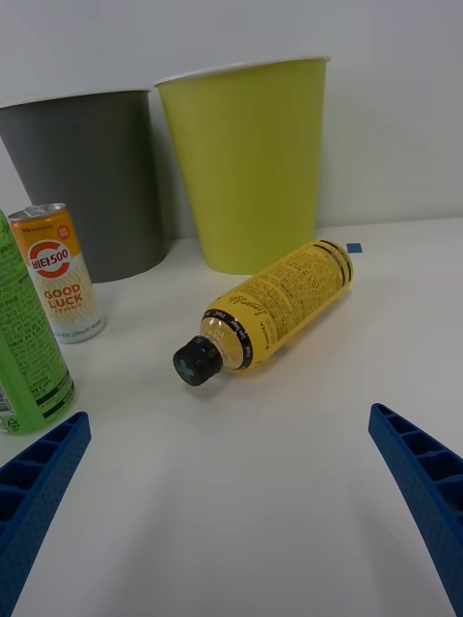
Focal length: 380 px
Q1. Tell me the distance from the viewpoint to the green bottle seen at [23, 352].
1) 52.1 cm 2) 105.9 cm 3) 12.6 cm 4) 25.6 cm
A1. 4)

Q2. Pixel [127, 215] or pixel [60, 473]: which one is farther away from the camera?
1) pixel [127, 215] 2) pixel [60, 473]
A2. 1)

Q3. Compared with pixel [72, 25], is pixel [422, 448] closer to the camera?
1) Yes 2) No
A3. 1)

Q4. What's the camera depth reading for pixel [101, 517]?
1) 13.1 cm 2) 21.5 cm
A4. 2)

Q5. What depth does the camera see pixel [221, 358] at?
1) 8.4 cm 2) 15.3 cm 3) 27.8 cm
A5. 3)

